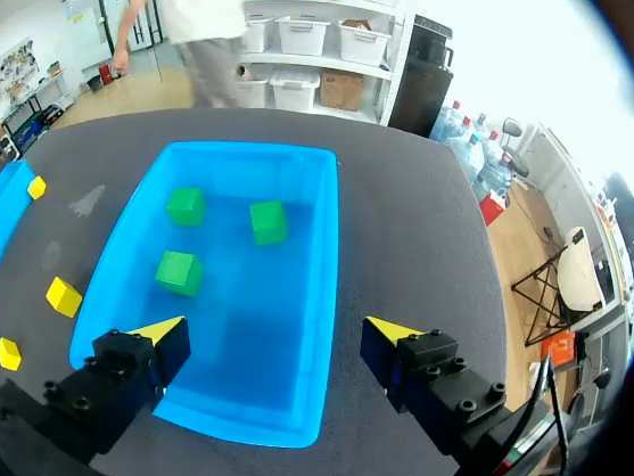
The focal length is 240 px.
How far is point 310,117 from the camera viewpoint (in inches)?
14.52

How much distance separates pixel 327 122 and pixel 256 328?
328 millimetres

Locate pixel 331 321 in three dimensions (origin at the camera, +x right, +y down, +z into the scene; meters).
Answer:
(0.009, 0.047, 0.129)

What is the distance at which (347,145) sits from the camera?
1.103 feet

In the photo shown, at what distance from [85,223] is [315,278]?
314 mm

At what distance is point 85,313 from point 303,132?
35.1 cm

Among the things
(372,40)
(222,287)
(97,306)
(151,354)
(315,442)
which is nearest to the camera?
(151,354)

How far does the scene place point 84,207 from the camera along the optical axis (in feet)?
0.74

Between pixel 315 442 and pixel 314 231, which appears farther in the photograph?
pixel 314 231

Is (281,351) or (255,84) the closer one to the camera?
(281,351)

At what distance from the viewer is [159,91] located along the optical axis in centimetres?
181.3

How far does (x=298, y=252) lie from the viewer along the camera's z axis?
227 millimetres

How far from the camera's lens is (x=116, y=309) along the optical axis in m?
0.14

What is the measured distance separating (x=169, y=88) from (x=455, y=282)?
9.451 ft

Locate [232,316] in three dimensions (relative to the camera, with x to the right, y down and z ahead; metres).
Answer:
(-0.070, 0.067, 0.187)

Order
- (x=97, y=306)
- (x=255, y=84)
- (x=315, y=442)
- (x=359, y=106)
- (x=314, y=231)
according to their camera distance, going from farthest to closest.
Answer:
(x=359, y=106)
(x=255, y=84)
(x=314, y=231)
(x=315, y=442)
(x=97, y=306)

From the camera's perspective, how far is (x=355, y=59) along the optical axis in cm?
105.6

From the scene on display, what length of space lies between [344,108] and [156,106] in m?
1.71

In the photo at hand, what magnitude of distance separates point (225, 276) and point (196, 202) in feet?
0.26

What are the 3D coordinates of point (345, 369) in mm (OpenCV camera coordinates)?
(27, 109, 179)

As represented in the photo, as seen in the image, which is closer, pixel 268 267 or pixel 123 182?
pixel 268 267

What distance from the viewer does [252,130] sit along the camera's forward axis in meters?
0.34

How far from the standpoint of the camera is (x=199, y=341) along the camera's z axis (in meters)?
0.17
